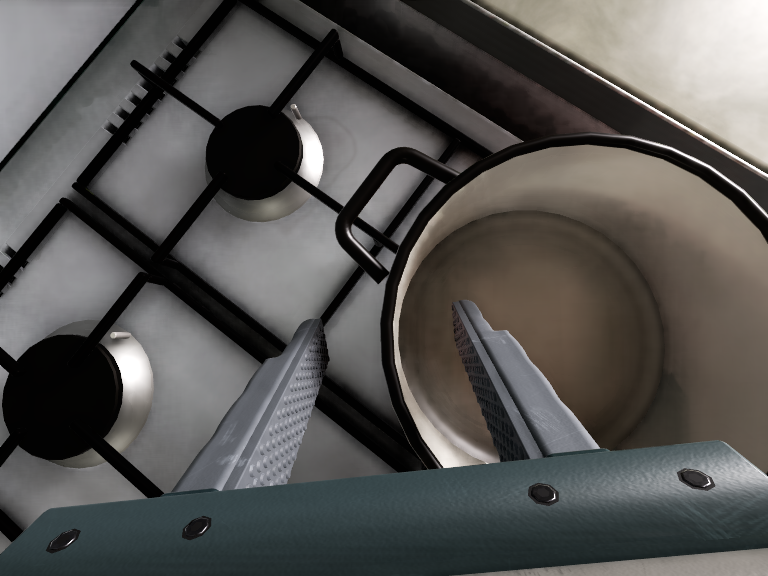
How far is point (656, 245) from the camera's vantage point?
0.224m

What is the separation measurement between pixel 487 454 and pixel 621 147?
184mm

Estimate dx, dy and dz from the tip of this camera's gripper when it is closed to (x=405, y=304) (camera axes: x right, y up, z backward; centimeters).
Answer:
(1.1, 1.2, -5.3)

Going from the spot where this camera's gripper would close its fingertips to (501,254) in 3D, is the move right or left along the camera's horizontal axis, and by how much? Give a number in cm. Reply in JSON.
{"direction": "right", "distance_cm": 7.6}

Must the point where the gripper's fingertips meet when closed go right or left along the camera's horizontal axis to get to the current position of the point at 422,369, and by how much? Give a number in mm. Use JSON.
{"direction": "right", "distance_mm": 22}

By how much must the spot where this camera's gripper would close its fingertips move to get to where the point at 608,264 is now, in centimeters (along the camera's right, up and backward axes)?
(14.4, 3.8, -5.3)

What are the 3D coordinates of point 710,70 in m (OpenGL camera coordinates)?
(0.228, 0.152, -0.278)

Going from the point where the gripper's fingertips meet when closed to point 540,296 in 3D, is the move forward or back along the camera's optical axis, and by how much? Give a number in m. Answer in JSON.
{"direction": "forward", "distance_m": 0.053}

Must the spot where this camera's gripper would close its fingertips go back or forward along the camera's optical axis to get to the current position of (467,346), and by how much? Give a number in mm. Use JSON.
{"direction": "back", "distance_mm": 42}

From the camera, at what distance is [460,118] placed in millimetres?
322

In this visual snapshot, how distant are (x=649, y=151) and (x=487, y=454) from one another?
0.606 feet

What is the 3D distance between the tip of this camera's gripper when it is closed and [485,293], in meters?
0.087

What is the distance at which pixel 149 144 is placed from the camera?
0.338 meters

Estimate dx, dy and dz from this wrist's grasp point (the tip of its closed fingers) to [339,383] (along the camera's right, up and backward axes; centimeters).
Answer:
(-3.6, -4.9, -9.3)

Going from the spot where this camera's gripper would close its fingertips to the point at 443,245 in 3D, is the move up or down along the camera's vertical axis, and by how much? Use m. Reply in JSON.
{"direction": "up", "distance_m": 0.051}

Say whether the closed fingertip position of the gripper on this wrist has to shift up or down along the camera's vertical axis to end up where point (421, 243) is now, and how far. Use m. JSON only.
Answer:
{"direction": "up", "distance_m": 0.045}

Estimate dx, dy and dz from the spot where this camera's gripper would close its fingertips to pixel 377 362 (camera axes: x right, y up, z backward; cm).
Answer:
(-0.8, -3.4, -9.3)

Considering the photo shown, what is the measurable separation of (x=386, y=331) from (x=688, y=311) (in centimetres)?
17.8

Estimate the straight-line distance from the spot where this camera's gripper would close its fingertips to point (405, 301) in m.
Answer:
0.056

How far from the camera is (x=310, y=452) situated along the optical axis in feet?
0.968
